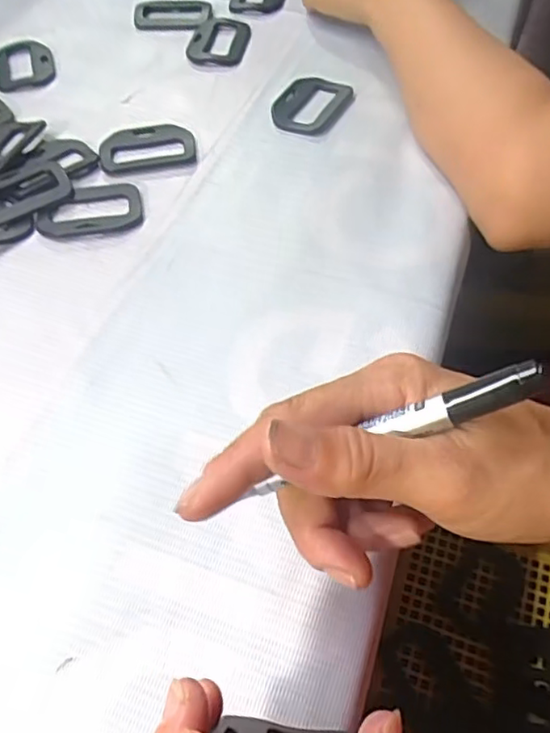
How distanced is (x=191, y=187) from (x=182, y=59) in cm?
14.7

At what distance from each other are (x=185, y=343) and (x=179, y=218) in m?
0.095

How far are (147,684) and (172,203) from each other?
0.266 metres

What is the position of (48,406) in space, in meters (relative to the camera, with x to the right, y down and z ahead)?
(-0.109, 0.019, 0.285)

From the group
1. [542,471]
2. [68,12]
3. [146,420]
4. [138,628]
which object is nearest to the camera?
[542,471]

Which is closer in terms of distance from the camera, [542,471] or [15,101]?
[542,471]

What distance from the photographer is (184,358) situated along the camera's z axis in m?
0.301

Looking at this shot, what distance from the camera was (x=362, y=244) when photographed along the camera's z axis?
347 mm

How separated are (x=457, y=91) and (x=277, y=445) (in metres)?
0.293

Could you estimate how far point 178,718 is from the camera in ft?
0.491

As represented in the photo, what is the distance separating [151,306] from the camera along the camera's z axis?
32.2 centimetres

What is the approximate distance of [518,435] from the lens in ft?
0.583

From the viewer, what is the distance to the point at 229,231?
1.172ft

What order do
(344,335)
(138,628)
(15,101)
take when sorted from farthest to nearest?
1. (15,101)
2. (344,335)
3. (138,628)

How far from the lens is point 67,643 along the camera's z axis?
0.715ft

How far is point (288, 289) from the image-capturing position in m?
0.332

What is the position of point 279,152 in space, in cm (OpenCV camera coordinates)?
(0.2, -13.7, 40.2)

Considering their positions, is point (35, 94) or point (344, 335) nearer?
point (344, 335)

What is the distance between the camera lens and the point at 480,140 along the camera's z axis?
1.157 feet

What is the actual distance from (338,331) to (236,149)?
16.2 cm

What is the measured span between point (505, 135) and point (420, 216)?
0.191ft

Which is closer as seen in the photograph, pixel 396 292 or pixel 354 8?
pixel 396 292

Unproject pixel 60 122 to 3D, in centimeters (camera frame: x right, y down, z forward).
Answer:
(-14.6, -16.5, 42.0)
